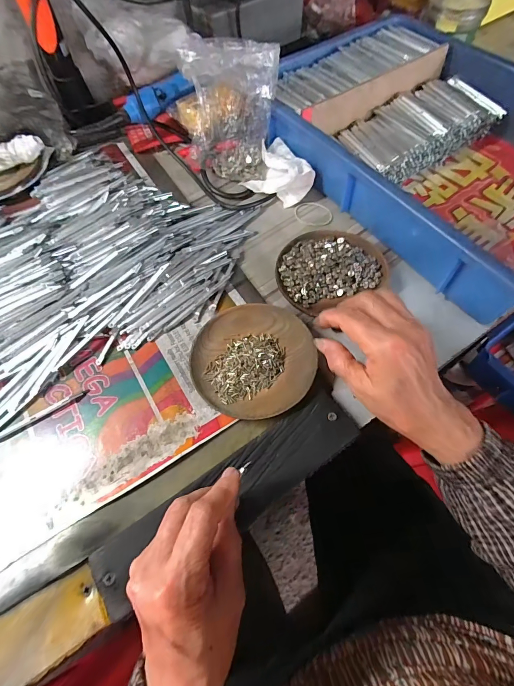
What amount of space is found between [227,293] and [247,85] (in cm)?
23.3

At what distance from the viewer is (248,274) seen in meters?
0.382

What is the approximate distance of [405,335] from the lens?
0.801 feet

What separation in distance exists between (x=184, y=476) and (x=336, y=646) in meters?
0.209

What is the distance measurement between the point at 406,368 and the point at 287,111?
0.334m

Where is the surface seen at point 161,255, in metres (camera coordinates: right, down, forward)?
(-0.105, -0.096, 0.369)

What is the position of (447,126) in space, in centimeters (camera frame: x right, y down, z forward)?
(23.6, -26.8, 41.8)

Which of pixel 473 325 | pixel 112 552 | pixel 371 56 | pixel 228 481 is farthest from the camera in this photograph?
pixel 371 56

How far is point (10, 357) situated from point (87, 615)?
0.765 ft

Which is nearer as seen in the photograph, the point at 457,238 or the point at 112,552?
the point at 112,552

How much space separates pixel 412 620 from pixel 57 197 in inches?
23.45

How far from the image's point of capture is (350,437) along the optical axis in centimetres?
28.6

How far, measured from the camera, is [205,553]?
0.192m

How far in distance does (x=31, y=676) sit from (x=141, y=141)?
584 mm

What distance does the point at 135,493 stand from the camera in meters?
0.279

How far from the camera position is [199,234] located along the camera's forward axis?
39.7 centimetres

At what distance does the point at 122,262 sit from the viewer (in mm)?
357

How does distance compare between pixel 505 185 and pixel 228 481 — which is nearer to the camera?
pixel 228 481

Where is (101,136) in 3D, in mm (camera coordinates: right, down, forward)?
(-234, -311, 508)

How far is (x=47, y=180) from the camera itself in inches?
17.44

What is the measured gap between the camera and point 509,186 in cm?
42.3

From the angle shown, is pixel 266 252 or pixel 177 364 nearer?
pixel 177 364

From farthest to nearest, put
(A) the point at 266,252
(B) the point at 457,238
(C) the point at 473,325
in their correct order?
(A) the point at 266,252
(C) the point at 473,325
(B) the point at 457,238
